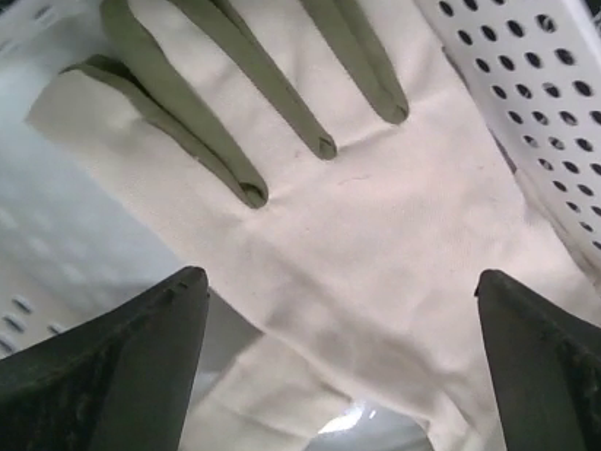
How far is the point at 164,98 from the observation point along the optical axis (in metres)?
0.20

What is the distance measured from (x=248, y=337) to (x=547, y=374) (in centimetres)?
14.8

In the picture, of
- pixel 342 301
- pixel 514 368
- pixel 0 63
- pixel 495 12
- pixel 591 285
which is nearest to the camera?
pixel 514 368

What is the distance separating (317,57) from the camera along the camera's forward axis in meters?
0.21

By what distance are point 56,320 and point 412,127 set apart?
0.15m

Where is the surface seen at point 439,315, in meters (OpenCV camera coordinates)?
(0.066, 0.042, 0.266)

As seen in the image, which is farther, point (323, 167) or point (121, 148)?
point (323, 167)

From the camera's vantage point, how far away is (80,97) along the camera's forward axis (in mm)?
184

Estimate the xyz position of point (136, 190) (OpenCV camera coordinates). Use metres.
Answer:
(-0.053, -0.012, 0.191)

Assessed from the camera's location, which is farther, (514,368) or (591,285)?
(591,285)

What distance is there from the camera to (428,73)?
22.8 cm

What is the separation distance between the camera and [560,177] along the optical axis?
10.14 inches

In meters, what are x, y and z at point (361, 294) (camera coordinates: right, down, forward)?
(0.026, 0.029, 0.245)

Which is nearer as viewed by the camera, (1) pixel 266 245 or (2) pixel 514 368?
(2) pixel 514 368

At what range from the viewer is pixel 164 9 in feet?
0.62

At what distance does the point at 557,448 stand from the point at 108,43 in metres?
0.18

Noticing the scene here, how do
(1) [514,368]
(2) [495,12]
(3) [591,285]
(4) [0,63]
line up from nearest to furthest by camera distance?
(1) [514,368]
(4) [0,63]
(2) [495,12]
(3) [591,285]

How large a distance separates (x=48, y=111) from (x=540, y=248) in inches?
8.52

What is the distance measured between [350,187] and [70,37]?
0.12 m

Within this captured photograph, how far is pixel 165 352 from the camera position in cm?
11.9

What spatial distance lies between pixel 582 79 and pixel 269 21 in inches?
4.57

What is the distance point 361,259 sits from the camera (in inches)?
9.56

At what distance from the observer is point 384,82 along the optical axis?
8.86 inches
